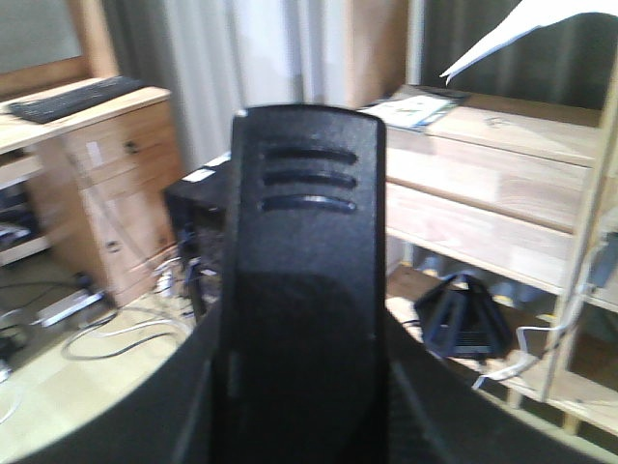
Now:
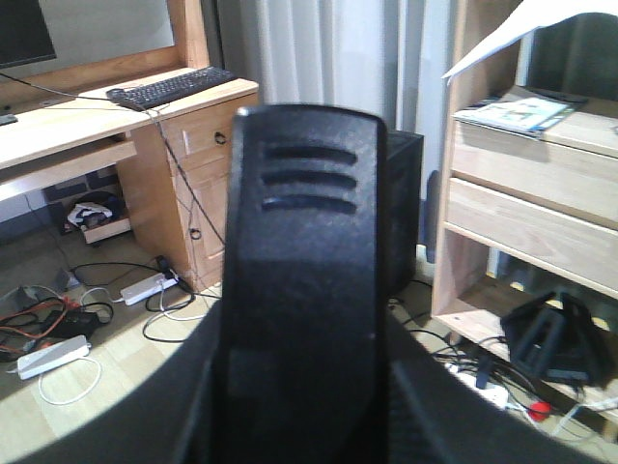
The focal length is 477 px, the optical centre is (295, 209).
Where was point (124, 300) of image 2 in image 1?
[41, 321]
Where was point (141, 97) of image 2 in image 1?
[43, 109]
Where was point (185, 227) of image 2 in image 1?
[103, 241]
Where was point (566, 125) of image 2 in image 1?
[449, 119]
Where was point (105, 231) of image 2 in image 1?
[20, 251]
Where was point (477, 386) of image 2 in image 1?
hidden
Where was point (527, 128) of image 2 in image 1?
[413, 123]
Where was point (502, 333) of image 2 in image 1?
[416, 317]
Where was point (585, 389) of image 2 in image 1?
[488, 361]
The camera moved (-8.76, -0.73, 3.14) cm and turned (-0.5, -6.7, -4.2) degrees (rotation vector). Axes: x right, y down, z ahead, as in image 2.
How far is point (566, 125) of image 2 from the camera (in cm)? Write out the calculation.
Match in image 1: (449, 119)
Lens distortion: small
Without the rotation = (449, 119) rotated by (0.5, 6.7, 4.2) degrees = (520, 125)
Disparity in x = 520 - 566 = -46 px
Pixels from centre = 520 - 295 = 225 px
Depth = (focal length * move right - pixels from centre * move ahead) / disparity = (477 * (-8.76) - 225 * 3.14) / (-46) = (-4178.52 - 706.5) / (-46) = -4885.02 / (-46) = 106.2 cm
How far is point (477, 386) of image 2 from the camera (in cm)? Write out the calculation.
Match in image 1: hidden, so can't triangulate
Depth ~ 131.2 cm
